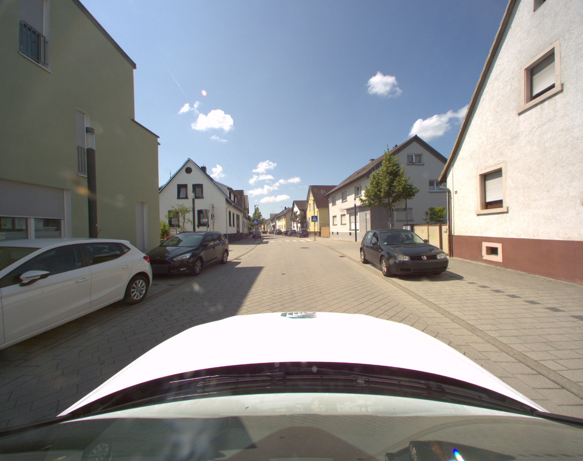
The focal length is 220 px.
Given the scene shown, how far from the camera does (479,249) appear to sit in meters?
8.09

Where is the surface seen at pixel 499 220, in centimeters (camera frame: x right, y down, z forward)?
(673, -27, 720)

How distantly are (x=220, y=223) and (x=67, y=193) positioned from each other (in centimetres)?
1669

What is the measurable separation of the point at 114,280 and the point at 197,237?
177 inches

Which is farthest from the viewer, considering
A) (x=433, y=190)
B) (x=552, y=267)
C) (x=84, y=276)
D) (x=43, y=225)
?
(x=433, y=190)

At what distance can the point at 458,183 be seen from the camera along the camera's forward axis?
30.0 feet

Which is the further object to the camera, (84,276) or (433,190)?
(433,190)

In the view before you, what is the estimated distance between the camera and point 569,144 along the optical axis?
521 centimetres

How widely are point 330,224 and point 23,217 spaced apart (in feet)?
102

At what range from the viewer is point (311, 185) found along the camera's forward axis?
141ft

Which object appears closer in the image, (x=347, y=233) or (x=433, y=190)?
(x=433, y=190)

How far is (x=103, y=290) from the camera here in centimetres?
393

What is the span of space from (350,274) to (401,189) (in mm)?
9386

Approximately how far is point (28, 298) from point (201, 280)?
13.6ft

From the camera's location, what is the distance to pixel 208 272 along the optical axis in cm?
820

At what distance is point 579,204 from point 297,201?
175ft

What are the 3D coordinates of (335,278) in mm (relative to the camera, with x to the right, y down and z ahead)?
(1210, 1461, 6588)

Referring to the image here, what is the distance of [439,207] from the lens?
1447 cm

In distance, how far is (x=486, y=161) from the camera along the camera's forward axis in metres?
7.65

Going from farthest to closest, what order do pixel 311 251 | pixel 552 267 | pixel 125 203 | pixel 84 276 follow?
pixel 311 251 → pixel 125 203 → pixel 552 267 → pixel 84 276

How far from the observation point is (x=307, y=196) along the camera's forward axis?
44.4 metres

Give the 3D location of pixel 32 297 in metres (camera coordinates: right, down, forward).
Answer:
(-3.47, 0.88, 2.88)

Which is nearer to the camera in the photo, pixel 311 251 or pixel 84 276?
pixel 84 276
